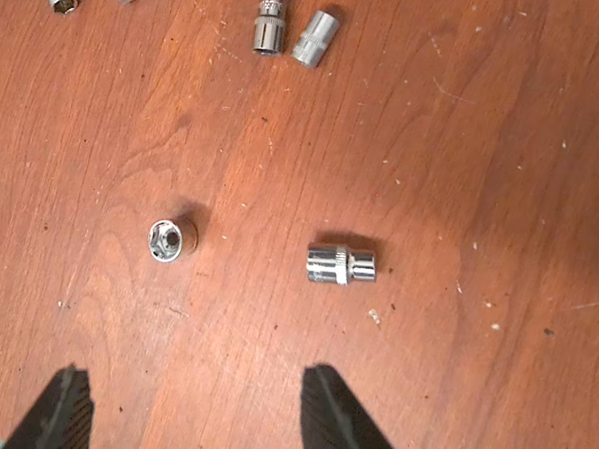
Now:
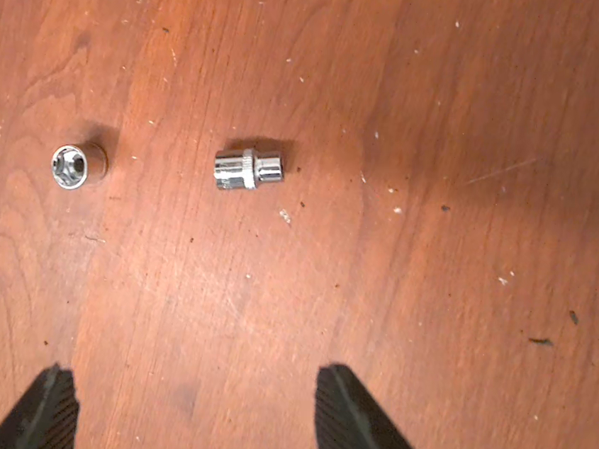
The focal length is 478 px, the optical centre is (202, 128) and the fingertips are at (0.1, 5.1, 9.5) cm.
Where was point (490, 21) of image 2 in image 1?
out of view
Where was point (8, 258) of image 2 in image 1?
[92, 319]
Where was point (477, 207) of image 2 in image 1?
[584, 335]
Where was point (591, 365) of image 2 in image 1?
out of view
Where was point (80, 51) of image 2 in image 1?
[180, 130]
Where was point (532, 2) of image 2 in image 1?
out of view
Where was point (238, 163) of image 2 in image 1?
[331, 258]
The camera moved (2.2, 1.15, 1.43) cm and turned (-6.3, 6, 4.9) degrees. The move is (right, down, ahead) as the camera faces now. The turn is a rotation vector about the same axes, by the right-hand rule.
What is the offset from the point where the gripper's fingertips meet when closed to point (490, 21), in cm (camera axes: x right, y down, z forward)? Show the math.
In image 1: out of view, so can't triangulate
Depth: about 18.6 cm
Right of the camera: about 11.3 cm
Down from the camera: about -3.9 cm
From the fingertips = (right, down, depth) - fingertips = (11.3, -3.9, 18.6) - (0.1, 5.1, 9.5) = (11.2, -9.0, 9.1) cm
Between the fingers? no
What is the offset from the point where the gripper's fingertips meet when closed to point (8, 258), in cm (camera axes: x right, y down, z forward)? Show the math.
In image 1: (92, 319)
Lens distortion: small
Without the rotation = (92, 319) rotated by (6.3, -6, -4.9) degrees = (58, 275)
Shift in x = 58 - 8 = 50 px
Pixels from centre = 58 - 202 = -144 px
Depth = (focal length * move right - pixels from centre * move ahead) / shift = (478 * 2.2 - (-144) * 1.43) / 50 = (1051.6 - (-205.92)) / 50 = 1257.52 / 50 = 25.2 cm
Right of the camera: about -10.3 cm
Down from the camera: about 6.4 cm
From the fingertips = (right, down, depth) - fingertips = (-10.3, 6.4, 25.2) - (0.1, 5.1, 9.5) = (-10.4, 1.3, 15.7) cm
Between the fingers? no
